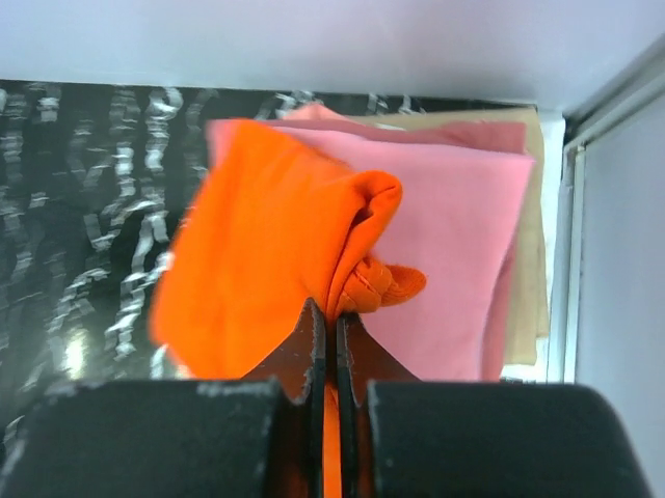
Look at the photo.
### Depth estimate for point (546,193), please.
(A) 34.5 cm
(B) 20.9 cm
(A)

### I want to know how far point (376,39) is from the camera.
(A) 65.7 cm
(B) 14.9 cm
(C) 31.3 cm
(C)

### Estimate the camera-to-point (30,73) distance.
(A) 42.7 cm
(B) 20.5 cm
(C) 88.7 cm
(A)

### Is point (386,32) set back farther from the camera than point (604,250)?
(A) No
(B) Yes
(A)

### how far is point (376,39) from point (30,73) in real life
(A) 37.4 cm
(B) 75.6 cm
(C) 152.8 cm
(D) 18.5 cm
(A)

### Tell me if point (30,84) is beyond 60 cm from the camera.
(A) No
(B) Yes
(A)

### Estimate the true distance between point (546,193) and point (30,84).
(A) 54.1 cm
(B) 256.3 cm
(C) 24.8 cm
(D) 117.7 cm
(A)

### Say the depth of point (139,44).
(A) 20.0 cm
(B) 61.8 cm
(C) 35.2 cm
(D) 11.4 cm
(C)

